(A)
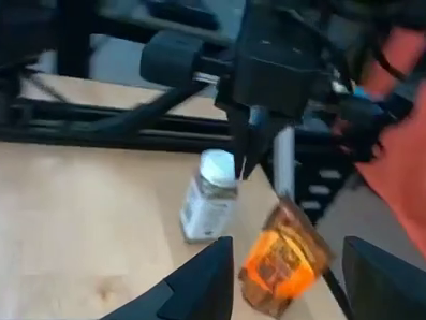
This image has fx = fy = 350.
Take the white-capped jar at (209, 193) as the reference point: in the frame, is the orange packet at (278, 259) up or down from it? down
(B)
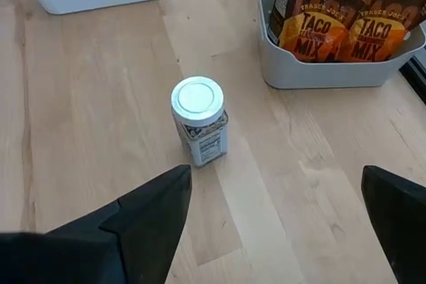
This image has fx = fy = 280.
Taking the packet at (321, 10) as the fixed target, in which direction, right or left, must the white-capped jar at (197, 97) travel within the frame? right
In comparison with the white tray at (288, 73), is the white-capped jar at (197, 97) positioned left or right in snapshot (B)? left
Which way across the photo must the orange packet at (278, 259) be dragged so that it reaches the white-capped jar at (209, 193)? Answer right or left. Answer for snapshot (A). left
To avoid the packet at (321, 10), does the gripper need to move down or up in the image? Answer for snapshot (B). down
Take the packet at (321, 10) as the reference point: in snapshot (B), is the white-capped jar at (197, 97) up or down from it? down
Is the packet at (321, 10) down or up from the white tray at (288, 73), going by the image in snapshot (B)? up
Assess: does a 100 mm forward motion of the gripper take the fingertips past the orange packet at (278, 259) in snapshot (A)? No
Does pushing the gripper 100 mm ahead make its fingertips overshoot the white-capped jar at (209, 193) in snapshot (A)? No
